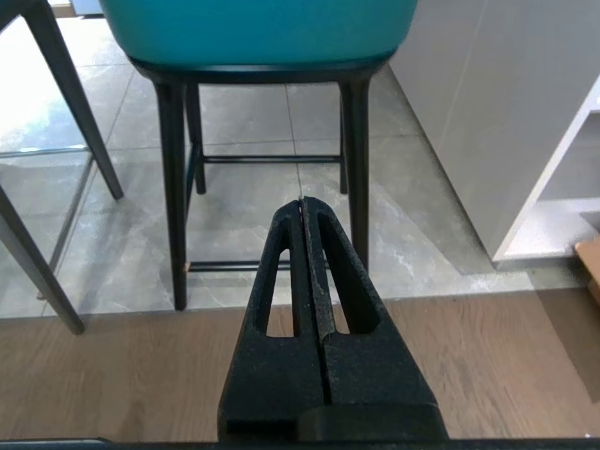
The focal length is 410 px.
**Which has the larger distance to the camera, the spot at [505, 392] or the teal stool at [258, 26]?**
the spot at [505, 392]

**Who's farther from the camera here, the spot at [496, 109] or the spot at [88, 45]?**
the spot at [88, 45]

**How far is the teal stool at [258, 26] located from the spot at [496, 109]?**
580 millimeters

**Give the depth of the spot at [552, 56] relative to the camera.**
674 millimeters

**Estimate the distance from the camera to the spot at [247, 13].**
440 millimeters

